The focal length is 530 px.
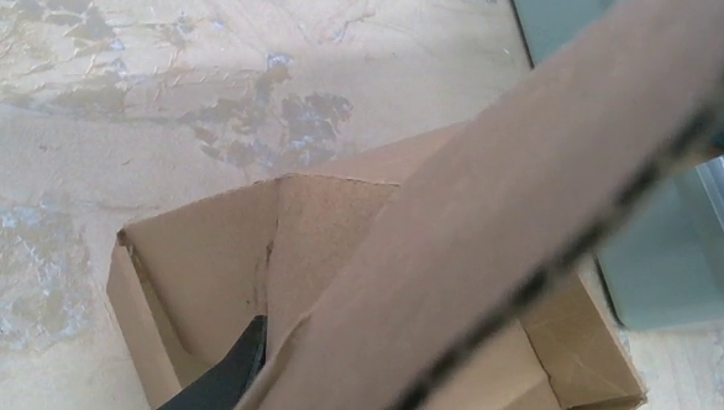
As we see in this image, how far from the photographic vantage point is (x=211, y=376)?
95mm

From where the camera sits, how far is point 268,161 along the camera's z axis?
0.34 metres

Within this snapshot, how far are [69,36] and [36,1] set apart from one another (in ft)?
0.10

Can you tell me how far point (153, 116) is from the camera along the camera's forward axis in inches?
12.36

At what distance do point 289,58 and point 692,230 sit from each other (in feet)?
1.03

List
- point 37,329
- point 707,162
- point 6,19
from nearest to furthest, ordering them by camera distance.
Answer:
point 37,329 < point 6,19 < point 707,162

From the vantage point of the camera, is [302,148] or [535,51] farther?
[535,51]

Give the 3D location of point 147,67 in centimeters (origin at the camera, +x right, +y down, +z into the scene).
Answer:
(-13.6, -8.7, 32.7)

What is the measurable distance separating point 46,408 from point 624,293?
418mm

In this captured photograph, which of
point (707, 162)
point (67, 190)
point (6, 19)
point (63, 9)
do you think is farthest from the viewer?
point (707, 162)

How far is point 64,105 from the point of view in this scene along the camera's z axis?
28.8 centimetres

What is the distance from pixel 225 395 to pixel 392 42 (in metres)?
0.41

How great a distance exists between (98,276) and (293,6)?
0.857 feet

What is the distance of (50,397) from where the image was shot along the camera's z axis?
22.4 cm

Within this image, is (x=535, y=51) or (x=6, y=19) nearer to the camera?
(x=6, y=19)

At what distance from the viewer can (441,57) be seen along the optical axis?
48.6 cm

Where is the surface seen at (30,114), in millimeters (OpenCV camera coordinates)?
(-182, -50, 276)

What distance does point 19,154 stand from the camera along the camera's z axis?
26.3 centimetres

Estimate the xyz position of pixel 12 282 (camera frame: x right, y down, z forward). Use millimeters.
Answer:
(-167, 37, 236)

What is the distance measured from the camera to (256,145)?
343 mm

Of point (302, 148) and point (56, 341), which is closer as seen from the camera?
point (56, 341)

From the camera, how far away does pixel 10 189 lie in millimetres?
254

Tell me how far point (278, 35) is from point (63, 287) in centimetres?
24.0
